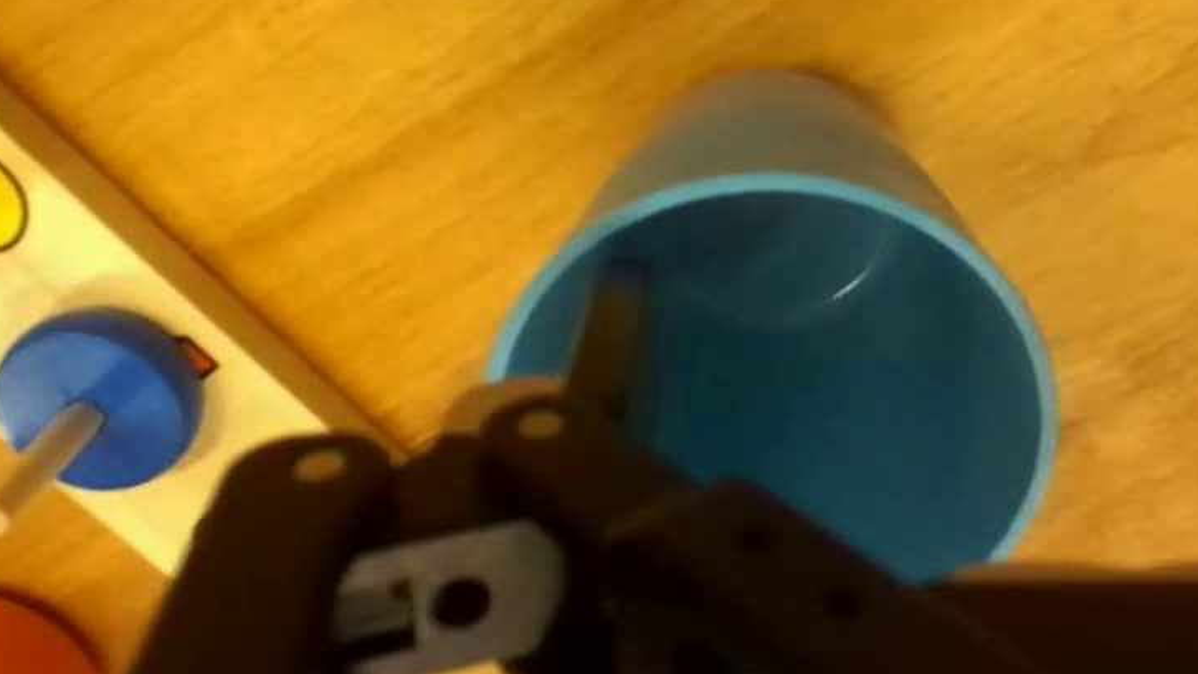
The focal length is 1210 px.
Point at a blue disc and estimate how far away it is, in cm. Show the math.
Location: (96, 398)
Opposite edges: (10, 347), (189, 449)
Size in the image = √((189 - 10)² + (449 - 347)²) = 206 px
Physical size ≈ 3.8 cm
Depth = focal length × physical size / size in the image = 1210 × 3.8 / 206 = 22.3 cm
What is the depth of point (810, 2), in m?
0.225
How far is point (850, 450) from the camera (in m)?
0.210
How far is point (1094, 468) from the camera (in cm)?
26.3
